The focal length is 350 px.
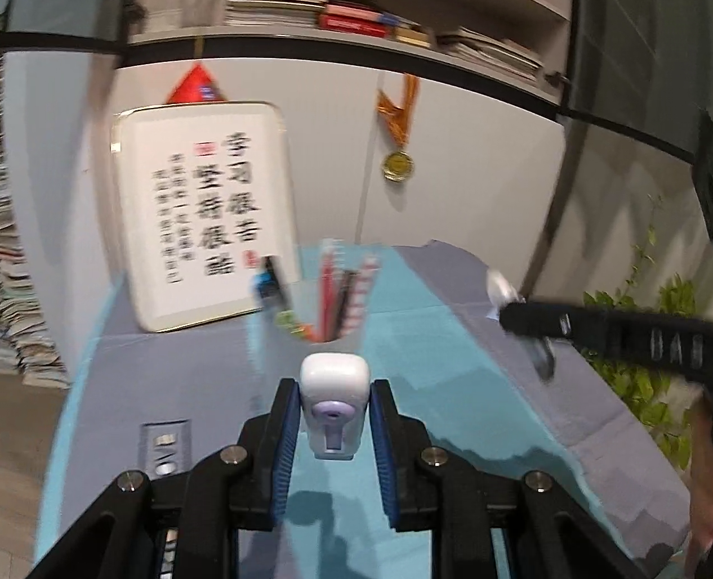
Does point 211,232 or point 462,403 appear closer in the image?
point 462,403

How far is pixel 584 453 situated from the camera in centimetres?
25.4

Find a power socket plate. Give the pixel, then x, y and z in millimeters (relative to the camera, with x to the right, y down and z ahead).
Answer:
(165, 445), at (-144, 118, 214)

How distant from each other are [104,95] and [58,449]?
24.03 inches

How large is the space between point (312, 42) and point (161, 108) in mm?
392

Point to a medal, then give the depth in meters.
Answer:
(397, 164), 0.677 meters

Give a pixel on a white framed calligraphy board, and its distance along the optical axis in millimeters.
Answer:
(205, 217), 334 millimeters

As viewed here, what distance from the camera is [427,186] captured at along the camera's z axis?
0.736 m

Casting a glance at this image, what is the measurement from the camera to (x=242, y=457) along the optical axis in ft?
0.236

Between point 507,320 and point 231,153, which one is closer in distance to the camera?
point 507,320

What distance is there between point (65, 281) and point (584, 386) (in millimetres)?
942

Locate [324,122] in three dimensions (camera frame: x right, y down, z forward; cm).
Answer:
(-5.8, -32.3, 60.9)

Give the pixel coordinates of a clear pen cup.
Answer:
(337, 301)

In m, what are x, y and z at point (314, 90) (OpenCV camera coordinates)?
(-0.074, -0.376, 0.570)

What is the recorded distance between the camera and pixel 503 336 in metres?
0.407

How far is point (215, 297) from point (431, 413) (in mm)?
248

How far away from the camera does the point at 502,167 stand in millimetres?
752

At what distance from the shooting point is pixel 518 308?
0.518 ft

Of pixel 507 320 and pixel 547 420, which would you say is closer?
pixel 507 320

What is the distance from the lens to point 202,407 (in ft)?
0.838

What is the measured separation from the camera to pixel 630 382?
1.799 ft
